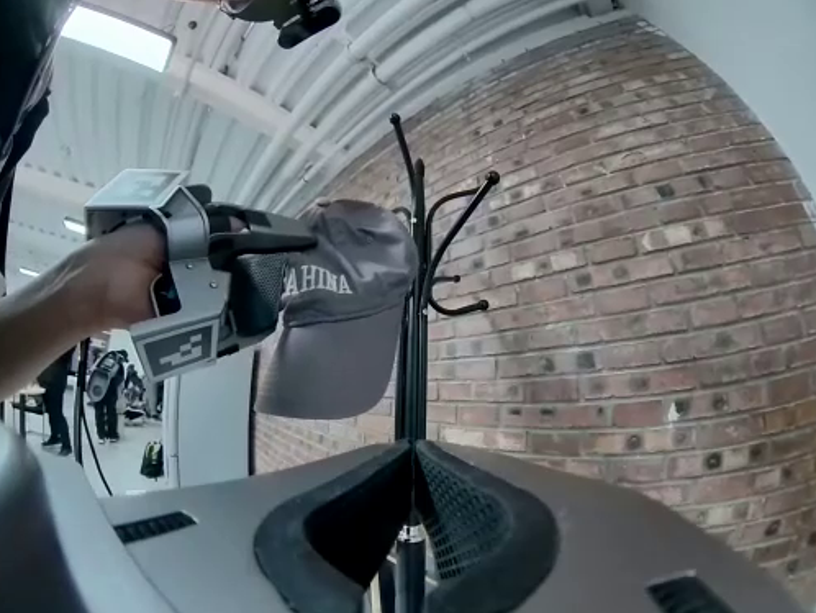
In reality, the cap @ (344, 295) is 10.4 cm wide.
